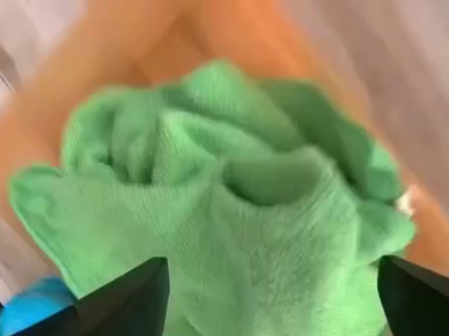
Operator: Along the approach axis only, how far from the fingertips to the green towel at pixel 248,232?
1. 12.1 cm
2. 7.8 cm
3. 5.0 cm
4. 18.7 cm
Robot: 3
